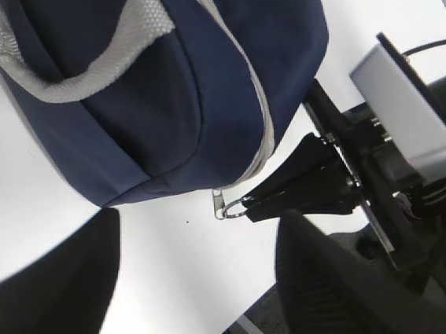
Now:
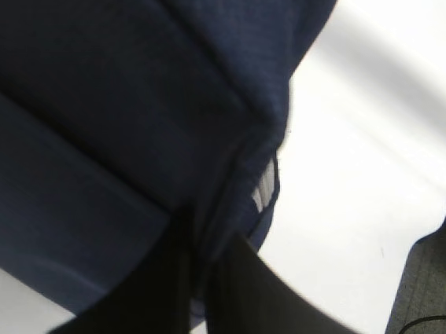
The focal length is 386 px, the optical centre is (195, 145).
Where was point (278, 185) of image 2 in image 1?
[254, 157]
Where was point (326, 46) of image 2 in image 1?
[340, 67]
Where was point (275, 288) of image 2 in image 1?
on the gripper
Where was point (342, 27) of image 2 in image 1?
[362, 56]
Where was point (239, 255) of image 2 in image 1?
on the gripper
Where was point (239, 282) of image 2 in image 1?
on the gripper
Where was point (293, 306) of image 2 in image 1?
on the gripper
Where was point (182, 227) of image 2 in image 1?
on the gripper
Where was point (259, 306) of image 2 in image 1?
on the gripper
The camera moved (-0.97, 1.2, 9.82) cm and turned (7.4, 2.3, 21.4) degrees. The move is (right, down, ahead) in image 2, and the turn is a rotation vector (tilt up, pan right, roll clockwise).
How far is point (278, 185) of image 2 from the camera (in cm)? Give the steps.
Same point in image 1: (254, 157)
Lens distortion: small
Without the rotation = (254, 157) rotated by (-7.4, -2.3, -21.4) degrees = (249, 186)
Disparity in x = 249 - 278 = -29 px
Pixels from centre = 249 - 195 = 54 px
Depth = (focal length * move right - pixels from centre * move ahead) / disparity = (386 * (-0.97) - 54 * 9.82) / (-29) = (-374.42 - 530.28) / (-29) = -904.7 / (-29) = 31.2 cm
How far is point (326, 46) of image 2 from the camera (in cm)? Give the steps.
Same point in image 1: (340, 67)
Lens distortion: small
Without the rotation = (340, 67) rotated by (-7.4, -2.3, -21.4) degrees = (292, 75)
Disparity in x = 292 - 326 = -34 px
Pixels from centre = 292 - 195 = 97 px
Depth = (focal length * move right - pixels from centre * move ahead) / disparity = (386 * (-0.97) - 97 * 9.82) / (-34) = (-374.42 - 952.54) / (-34) = -1326.96 / (-34) = 39.0 cm
